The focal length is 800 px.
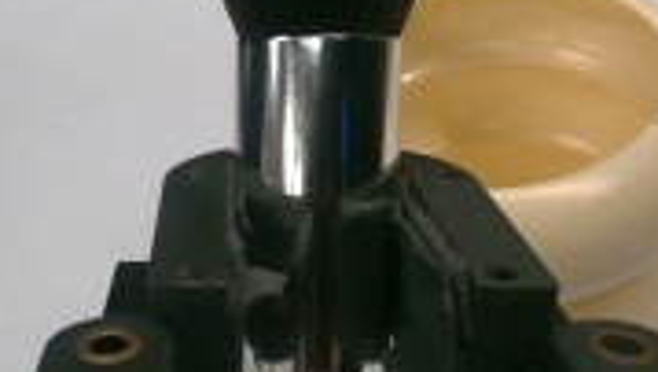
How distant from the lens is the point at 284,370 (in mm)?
92

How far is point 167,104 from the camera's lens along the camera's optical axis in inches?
14.83

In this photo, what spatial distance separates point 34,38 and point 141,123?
0.385ft

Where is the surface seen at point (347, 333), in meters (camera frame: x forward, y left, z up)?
(0.092, -0.002, -0.017)

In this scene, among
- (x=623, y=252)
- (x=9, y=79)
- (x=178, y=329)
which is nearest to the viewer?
(x=178, y=329)

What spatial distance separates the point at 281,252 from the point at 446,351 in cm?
2.3

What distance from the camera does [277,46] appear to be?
0.305 feet

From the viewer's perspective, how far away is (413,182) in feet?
0.329

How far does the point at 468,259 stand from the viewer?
8.1 cm

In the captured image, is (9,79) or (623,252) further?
(9,79)

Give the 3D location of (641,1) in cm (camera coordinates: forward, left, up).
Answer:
(20.2, -7.4, 4.4)

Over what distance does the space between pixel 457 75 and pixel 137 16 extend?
0.248 metres

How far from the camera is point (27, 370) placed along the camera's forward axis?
0.283 m

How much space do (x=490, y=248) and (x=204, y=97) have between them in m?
0.304

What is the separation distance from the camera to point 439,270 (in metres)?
0.081

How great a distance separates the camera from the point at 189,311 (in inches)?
2.96

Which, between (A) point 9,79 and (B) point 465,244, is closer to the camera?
(B) point 465,244

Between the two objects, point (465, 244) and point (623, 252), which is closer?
point (465, 244)

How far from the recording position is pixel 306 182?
3.67 inches

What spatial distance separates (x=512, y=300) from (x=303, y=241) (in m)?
0.026

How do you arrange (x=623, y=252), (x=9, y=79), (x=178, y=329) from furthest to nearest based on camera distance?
(x=9, y=79), (x=623, y=252), (x=178, y=329)

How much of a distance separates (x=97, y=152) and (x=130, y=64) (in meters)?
0.064

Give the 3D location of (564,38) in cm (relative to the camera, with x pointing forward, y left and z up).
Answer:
(22.5, -6.3, 4.0)
